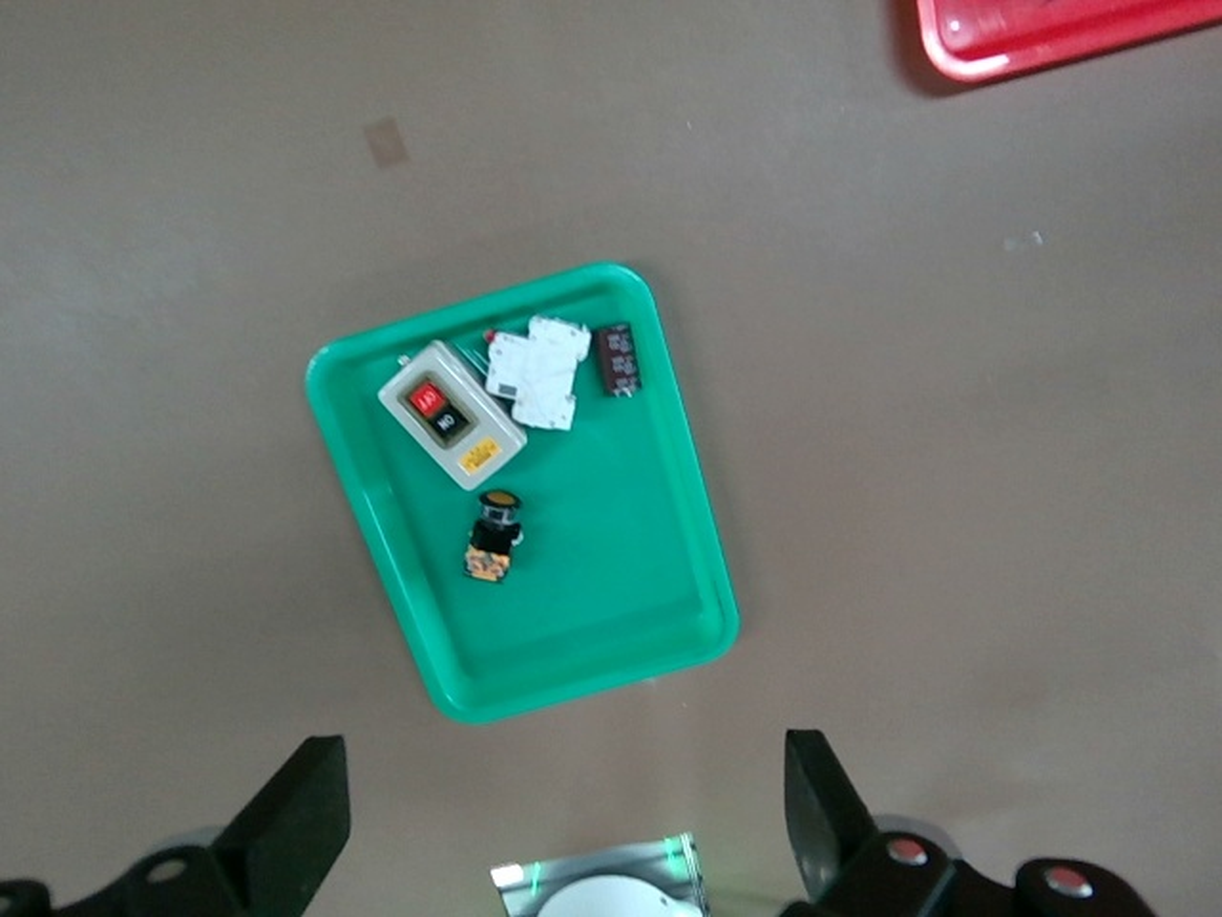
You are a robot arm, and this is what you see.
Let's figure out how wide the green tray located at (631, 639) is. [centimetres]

~26.4 cm

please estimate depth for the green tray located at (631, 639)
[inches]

~24.8 in

